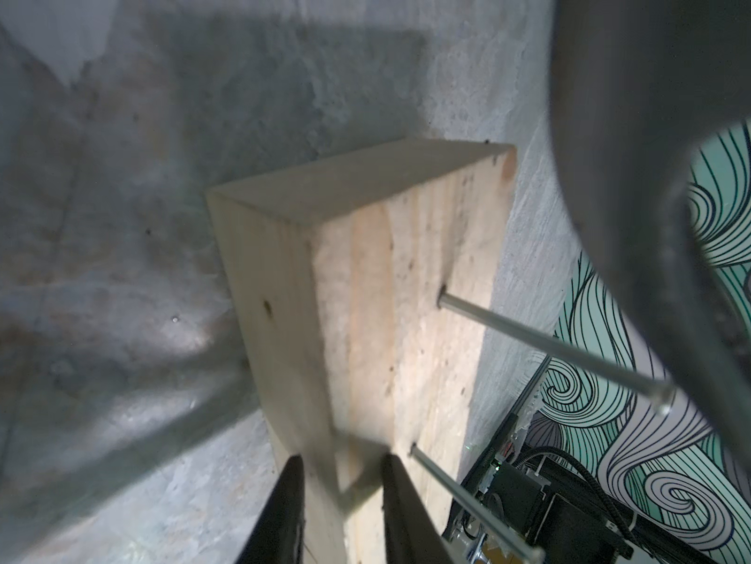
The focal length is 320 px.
The straight-line distance between the gripper tips and the wooden block at (403, 239) is 2.7 inches.
